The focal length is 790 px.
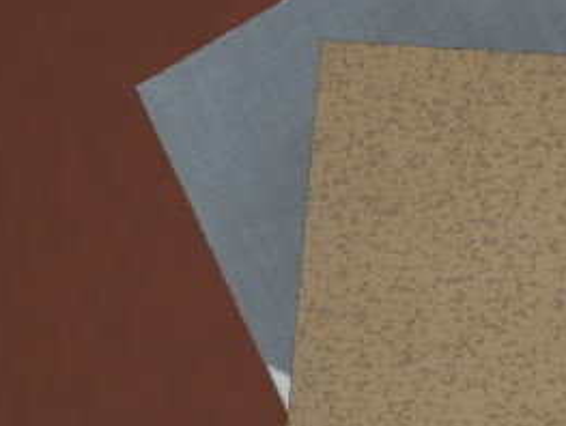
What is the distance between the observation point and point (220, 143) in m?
0.49

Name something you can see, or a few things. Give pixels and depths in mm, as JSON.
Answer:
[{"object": "box", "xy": [552, 261], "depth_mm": 351}]

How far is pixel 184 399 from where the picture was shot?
5.066 feet

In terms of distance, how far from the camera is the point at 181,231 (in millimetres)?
1538

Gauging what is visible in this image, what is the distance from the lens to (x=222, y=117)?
0.49 meters

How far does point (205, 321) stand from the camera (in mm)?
1526

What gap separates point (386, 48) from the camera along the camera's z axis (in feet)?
1.23

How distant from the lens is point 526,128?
354mm

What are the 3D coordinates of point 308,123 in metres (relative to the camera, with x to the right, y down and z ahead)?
(0.015, -0.052, 0.469)

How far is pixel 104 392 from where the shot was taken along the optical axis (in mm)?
1602
